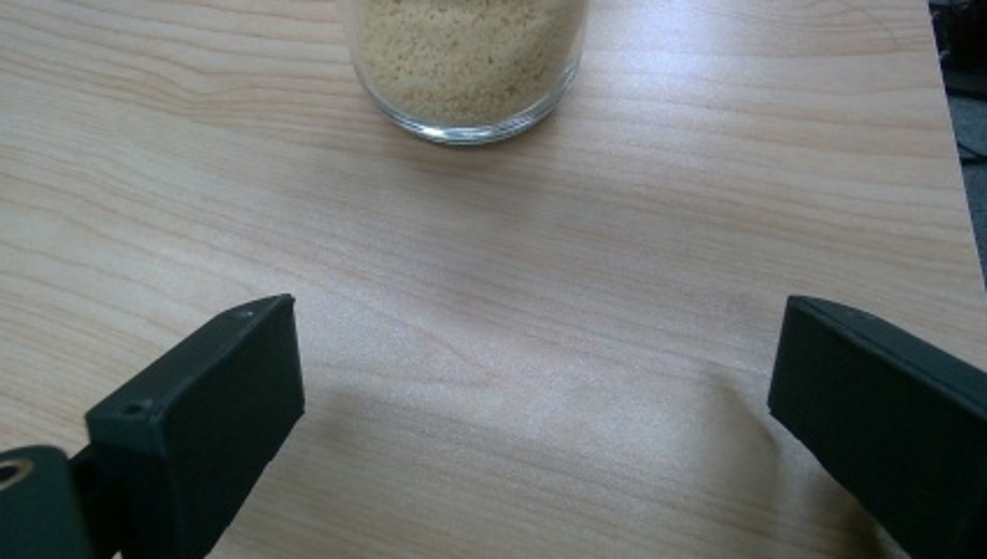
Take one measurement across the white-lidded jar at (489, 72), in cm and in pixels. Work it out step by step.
Actual span ≈ 5.4 cm
Edge pixels: (357, 72), (576, 72)
Apparent span = 576 - 357 = 219 px
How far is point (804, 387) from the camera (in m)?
0.079
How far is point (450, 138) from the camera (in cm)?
12.6
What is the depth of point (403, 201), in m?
0.128
